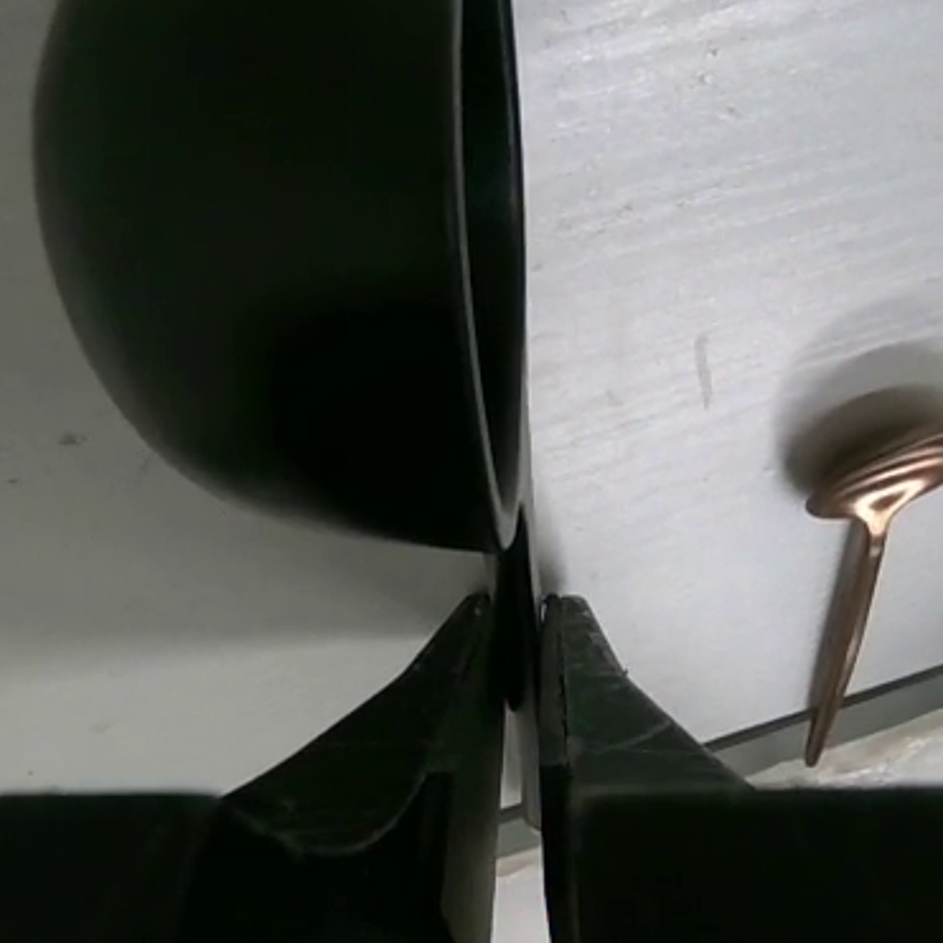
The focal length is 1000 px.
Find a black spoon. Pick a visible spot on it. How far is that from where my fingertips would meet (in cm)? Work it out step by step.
Where the fingertips would meet: pixel (519, 613), depth: about 14.9 cm
Black spoon: pixel (298, 212), depth: about 7.4 cm
Forward = object depth - fingertip depth = 7.4 - 14.9 = -7.5 cm
Right of the fingertips: about -1.3 cm
Down from the fingertips: about -3.8 cm
Distance = sqrt(forward^2 + right^2 + down^2) = sqrt((-7.5)^2 + (-1.3)^2 + (-3.8)^2) = 8.5 cm
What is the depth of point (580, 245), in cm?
10.2
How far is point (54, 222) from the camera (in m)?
0.078
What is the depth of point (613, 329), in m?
0.112
